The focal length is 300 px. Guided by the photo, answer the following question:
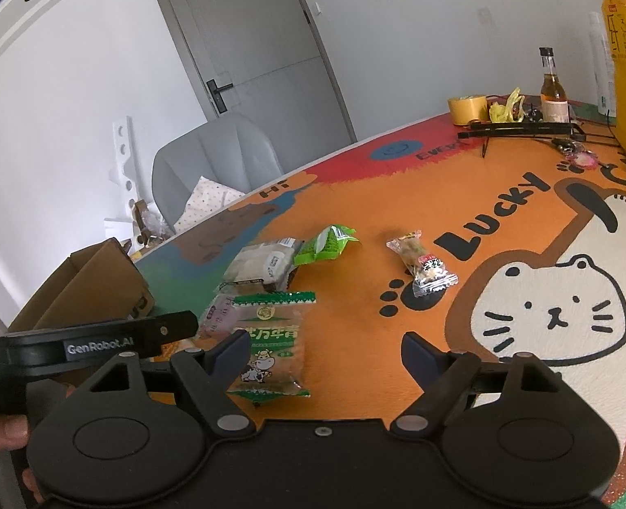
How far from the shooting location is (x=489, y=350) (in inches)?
6.06

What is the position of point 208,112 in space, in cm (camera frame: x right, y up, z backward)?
(-66.6, 89.8, -170.5)

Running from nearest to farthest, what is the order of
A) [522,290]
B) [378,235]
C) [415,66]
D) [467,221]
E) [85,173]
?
[522,290] → [467,221] → [378,235] → [415,66] → [85,173]

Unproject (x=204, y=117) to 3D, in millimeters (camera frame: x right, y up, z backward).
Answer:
(-690, 870, -1711)

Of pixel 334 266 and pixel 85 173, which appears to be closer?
pixel 334 266

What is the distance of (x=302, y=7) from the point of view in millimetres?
1555

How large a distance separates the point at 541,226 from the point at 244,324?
0.261 meters

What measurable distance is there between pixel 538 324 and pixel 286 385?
0.537 feet

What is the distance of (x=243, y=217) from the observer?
18.63 inches

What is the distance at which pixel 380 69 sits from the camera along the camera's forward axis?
132.8 cm

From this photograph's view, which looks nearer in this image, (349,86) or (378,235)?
(378,235)

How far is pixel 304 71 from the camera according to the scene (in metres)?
1.772

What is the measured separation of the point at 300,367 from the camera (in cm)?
18.7

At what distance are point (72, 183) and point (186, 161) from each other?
49.03 inches

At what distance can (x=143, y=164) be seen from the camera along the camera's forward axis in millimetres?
1688

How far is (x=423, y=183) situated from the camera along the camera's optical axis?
1.164 ft

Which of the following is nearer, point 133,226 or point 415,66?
point 415,66

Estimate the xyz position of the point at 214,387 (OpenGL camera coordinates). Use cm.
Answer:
(-2.5, -3.4, -6.9)

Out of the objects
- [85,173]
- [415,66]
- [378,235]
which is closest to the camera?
[378,235]

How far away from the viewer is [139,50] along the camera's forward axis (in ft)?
4.468

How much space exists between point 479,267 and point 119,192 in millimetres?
2083

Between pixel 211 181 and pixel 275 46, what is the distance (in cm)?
124.1

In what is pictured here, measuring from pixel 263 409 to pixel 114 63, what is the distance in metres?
2.139
